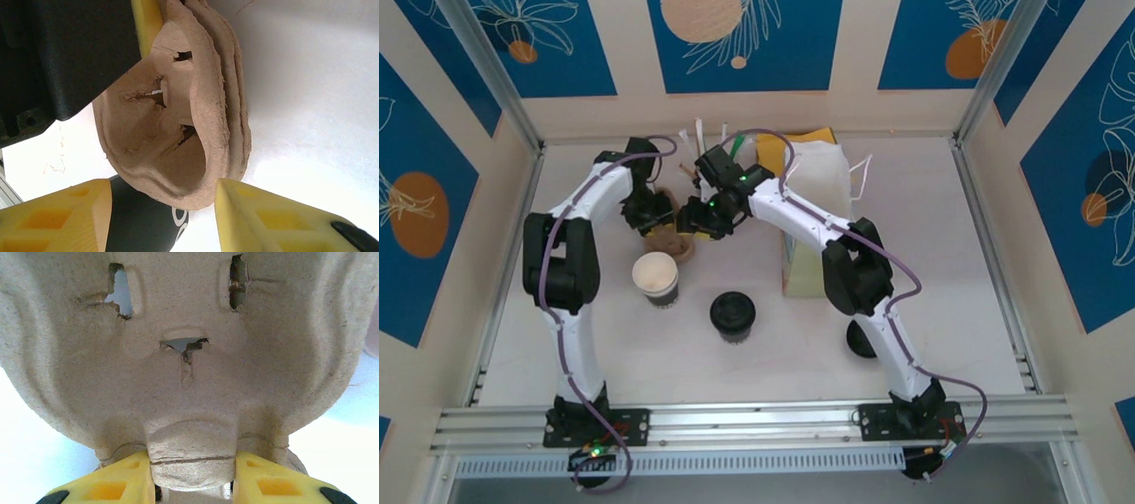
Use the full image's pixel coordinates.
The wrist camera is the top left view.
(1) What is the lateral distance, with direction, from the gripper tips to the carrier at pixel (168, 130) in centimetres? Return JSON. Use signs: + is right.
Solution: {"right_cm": 0.4}
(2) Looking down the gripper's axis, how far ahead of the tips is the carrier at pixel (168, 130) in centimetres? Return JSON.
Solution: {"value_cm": 8.5}
